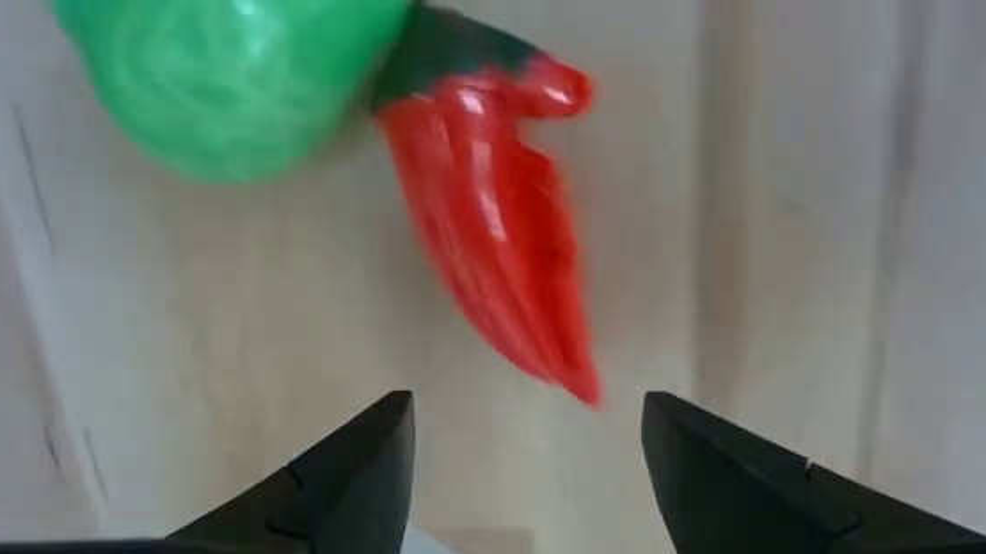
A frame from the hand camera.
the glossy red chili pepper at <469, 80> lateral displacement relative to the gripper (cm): 1.4 to the left
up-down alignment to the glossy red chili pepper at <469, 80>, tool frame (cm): 6.0 up
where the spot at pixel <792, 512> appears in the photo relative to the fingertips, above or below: below
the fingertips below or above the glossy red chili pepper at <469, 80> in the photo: below
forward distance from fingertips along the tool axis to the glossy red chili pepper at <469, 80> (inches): 1.0
